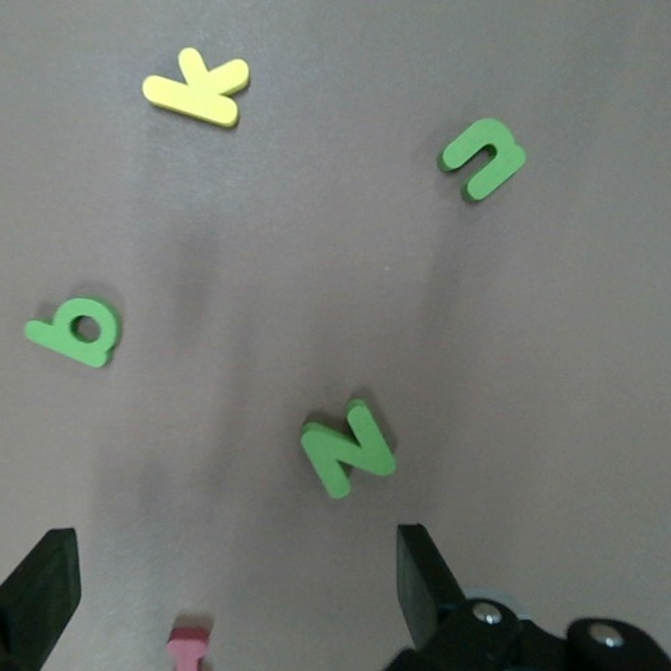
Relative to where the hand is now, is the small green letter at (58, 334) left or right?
Left, no doubt.
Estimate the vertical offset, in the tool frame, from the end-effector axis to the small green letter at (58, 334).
You'd move 5.6 centimetres up.
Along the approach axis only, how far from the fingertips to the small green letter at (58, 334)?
4.7 centimetres forward.
